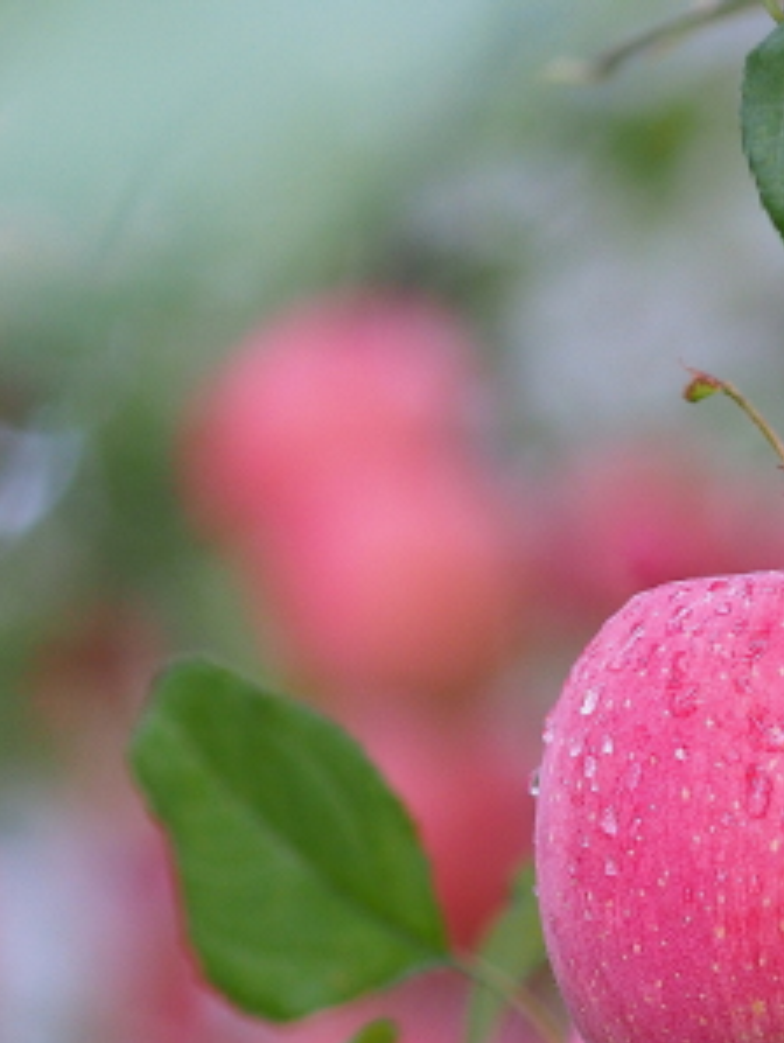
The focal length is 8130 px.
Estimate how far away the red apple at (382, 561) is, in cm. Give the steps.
Edges: (248, 575), (519, 575)
Physical span ≈ 6.9 cm
Span in pixels = 519 - 248 = 271 px
Distance = focal length × physical span / span in pixels = 8130 × 6.9 / 271 = 207.0 cm
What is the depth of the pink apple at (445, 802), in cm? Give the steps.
Edges: (357, 707), (474, 946)
Physical span ≈ 6.3 cm
Span in pixels = √((474 - 357)² + (946 - 707)²) = 266 px
Distance = focal length × physical span / span in pixels = 8130 × 6.3 / 266 = 192.6 cm
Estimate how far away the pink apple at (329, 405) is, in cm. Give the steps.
Edges: (185, 472), (467, 343)
Physical span ≈ 8.3 cm
Span in pixels = √((467 - 185)² + (472 - 343)²) = 310 px
Distance = focal length × physical span / span in pixels = 8130 × 8.3 / 310 = 217.7 cm
